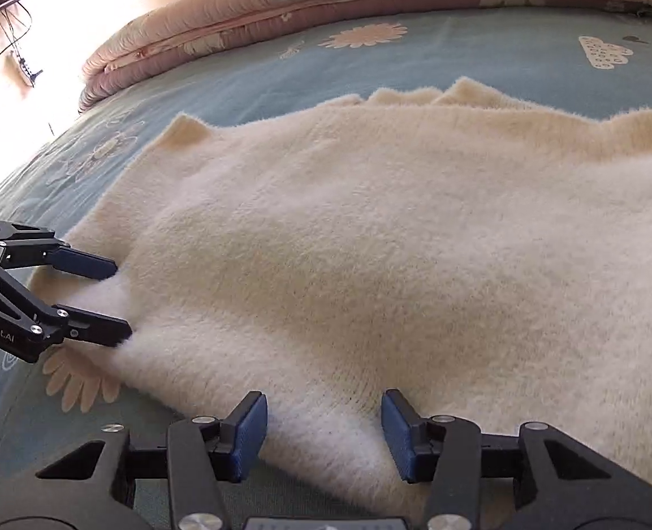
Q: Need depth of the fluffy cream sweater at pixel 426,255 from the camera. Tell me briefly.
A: Depth: 16.9 cm.
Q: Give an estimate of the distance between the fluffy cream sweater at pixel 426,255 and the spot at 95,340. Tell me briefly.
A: My estimate is 17.9 cm.
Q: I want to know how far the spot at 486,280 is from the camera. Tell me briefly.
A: It's roughly 14.4 cm from the lens.
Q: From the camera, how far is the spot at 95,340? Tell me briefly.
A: 20.7 cm.
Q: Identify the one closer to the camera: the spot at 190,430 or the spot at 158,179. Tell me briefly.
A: The spot at 190,430 is nearer.
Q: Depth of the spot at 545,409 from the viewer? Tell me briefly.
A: Depth: 10.9 cm.
